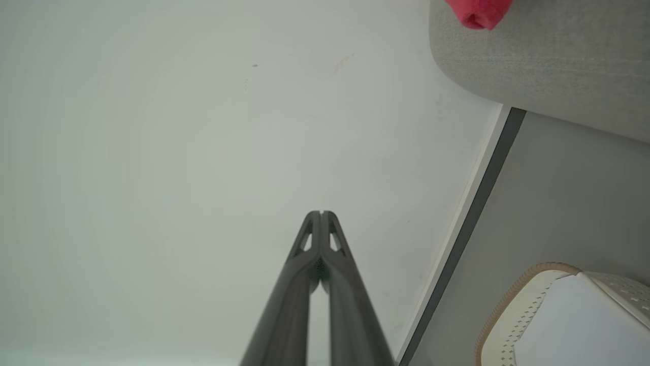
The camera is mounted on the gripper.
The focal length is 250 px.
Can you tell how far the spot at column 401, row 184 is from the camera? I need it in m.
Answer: About 0.599 m.
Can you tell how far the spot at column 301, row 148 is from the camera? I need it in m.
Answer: About 0.547 m.
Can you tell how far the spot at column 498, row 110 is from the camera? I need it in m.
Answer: About 0.526 m.
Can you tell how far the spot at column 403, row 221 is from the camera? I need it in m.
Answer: About 0.648 m.
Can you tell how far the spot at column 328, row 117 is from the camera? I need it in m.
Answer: About 0.518 m.
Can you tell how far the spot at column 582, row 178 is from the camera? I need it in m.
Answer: About 0.421 m.
